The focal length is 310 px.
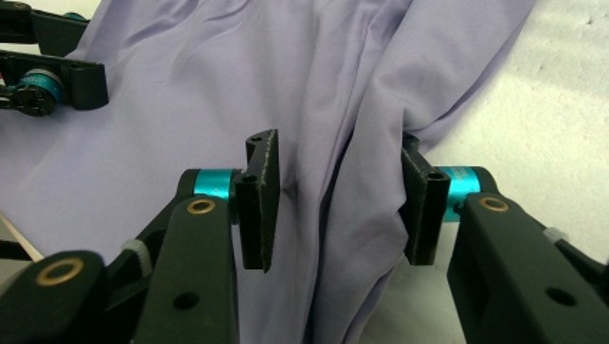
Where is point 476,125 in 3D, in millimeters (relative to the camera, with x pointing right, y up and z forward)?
(61, 17, 111)

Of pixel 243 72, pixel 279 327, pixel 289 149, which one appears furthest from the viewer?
pixel 243 72

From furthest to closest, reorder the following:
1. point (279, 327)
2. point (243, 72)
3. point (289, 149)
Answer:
point (243, 72) > point (289, 149) > point (279, 327)

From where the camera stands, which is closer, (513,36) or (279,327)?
(279,327)

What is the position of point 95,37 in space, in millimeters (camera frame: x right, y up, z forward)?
(-114, 73, 170)

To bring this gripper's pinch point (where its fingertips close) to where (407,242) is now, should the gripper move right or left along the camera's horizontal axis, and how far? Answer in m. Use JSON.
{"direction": "right", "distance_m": 0.018}

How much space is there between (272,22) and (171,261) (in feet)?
0.365

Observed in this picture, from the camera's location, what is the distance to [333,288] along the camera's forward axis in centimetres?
8.5

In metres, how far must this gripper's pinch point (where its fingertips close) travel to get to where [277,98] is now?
0.039

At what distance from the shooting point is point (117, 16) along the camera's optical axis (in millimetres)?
168

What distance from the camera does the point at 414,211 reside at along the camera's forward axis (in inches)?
3.04

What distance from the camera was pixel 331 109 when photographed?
0.335 ft

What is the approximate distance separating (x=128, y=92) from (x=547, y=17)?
0.621ft

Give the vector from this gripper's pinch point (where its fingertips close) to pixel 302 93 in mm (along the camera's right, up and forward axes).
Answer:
(-9, 35, 2)

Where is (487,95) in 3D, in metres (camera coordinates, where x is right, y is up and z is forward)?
(0.068, 0.028, 0.115)

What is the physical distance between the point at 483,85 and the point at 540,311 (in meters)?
0.094

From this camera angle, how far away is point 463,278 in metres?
0.069

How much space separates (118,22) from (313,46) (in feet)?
0.396

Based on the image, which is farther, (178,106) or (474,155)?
(178,106)

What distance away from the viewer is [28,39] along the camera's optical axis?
17.7cm

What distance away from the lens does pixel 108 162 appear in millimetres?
141

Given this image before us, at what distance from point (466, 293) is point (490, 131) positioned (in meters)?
0.066

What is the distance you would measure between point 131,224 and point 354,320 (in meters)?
0.089

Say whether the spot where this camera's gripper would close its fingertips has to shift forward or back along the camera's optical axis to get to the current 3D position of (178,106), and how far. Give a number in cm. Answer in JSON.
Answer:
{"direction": "forward", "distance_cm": 2.6}

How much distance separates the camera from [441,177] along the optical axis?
7.3 centimetres

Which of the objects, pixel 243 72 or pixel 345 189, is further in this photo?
pixel 243 72

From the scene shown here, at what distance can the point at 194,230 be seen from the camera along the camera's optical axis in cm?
6.3
